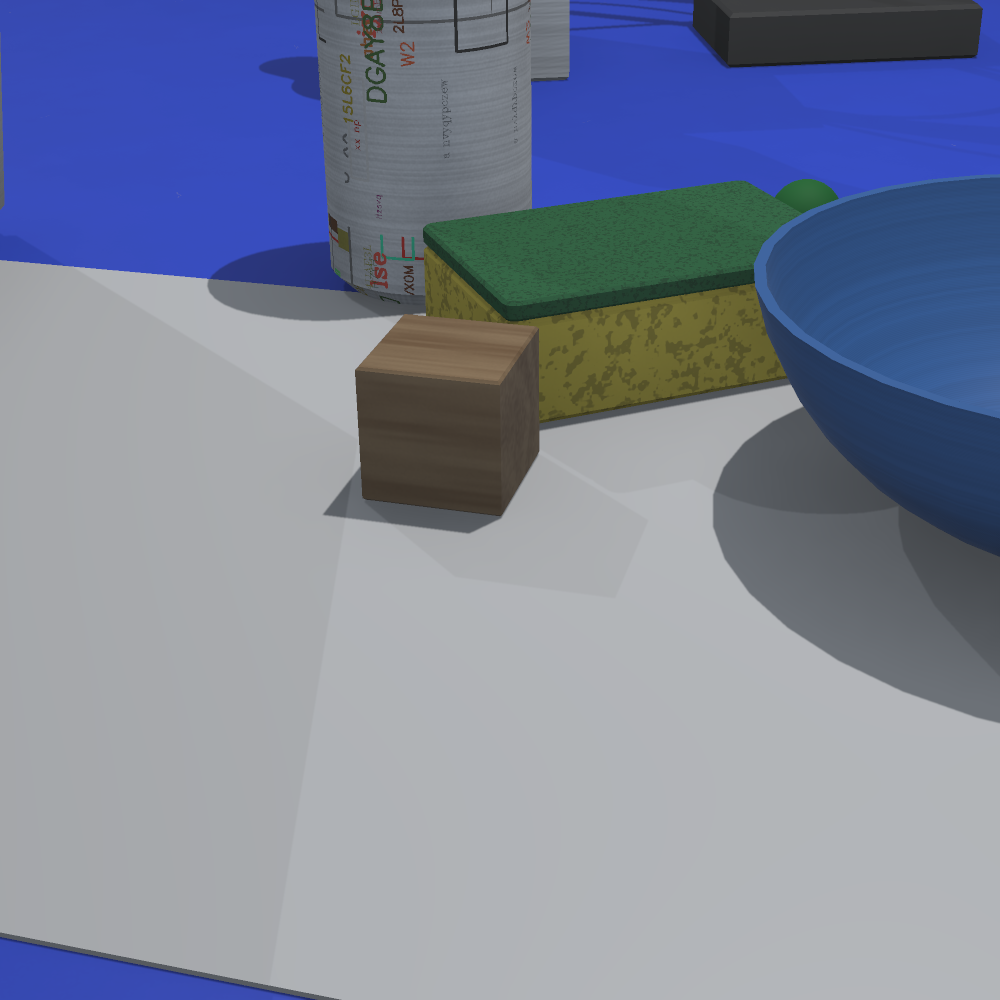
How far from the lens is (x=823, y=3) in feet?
2.826

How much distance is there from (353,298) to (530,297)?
4.87 inches

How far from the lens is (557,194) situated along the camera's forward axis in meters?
0.682

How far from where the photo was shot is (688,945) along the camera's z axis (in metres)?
0.302

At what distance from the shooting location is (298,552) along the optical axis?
1.404ft

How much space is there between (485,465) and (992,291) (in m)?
0.167

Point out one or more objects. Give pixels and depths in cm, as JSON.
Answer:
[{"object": "cube", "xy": [449, 413], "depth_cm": 43.2}]

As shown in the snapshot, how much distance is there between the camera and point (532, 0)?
0.819m

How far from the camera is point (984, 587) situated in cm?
40.8

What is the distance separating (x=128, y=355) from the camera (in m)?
0.540

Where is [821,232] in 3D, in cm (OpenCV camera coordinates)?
(8.9, -7.4, 47.0)

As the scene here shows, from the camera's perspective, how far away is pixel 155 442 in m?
0.485

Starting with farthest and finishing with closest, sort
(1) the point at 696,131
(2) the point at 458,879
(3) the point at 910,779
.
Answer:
(1) the point at 696,131 → (3) the point at 910,779 → (2) the point at 458,879

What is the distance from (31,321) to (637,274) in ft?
0.691

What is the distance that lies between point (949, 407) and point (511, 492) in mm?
130

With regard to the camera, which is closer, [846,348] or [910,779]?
[910,779]

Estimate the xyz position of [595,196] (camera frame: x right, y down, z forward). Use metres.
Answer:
(0.038, -0.121, 0.679)

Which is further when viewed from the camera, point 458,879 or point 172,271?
point 172,271
